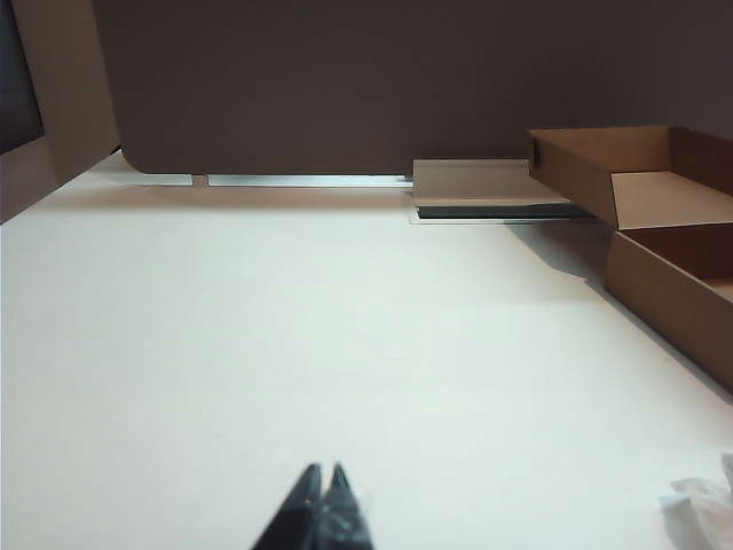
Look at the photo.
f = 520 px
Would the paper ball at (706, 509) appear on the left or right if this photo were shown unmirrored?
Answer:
Right
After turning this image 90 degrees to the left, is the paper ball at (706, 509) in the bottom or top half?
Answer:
Top
